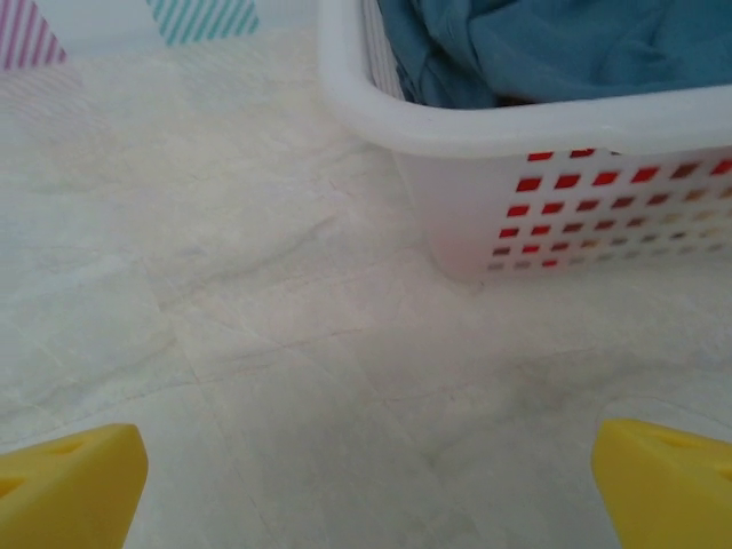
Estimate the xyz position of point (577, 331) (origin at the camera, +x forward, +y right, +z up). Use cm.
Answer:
(17.8, 8.6, -2.2)

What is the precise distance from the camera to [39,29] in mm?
379

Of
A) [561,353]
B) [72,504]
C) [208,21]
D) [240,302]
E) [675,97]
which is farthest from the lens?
[208,21]

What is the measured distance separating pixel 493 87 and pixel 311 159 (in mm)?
115

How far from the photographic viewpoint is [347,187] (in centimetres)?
24.6

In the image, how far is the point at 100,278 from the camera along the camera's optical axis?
8.81 inches

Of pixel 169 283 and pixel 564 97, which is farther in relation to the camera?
pixel 169 283

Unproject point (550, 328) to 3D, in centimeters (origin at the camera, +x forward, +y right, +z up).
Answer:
(18.0, 7.6, -2.1)

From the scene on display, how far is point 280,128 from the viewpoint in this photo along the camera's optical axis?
11.35 inches

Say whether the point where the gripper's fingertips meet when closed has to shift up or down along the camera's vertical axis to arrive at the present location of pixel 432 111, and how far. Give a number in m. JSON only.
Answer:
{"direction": "up", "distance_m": 0.074}

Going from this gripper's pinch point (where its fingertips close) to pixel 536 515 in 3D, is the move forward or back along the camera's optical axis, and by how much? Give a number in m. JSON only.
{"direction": "forward", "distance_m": 0.047}

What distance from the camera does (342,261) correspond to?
21.3 cm

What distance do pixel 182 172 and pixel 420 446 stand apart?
21.2 cm

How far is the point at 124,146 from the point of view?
0.296 metres

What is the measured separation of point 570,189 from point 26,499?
145mm

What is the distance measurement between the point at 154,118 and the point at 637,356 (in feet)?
1.054

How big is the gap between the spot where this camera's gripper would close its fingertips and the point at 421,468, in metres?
0.070

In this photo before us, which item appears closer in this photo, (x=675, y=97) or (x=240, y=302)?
(x=675, y=97)

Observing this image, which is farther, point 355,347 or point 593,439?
point 355,347

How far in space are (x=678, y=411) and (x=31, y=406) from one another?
248mm

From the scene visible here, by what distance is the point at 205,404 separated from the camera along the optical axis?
0.175m

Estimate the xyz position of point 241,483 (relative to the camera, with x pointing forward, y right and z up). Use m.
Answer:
(0.156, -0.041, -0.072)

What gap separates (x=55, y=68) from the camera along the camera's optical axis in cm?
38.5

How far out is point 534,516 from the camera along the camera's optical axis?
0.140m

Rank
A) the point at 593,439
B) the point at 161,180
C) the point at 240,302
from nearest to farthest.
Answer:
the point at 593,439, the point at 240,302, the point at 161,180

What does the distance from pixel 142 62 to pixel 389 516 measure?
394 millimetres

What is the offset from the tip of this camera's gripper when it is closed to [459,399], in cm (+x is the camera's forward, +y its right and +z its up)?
(7.3, 3.5, -1.1)
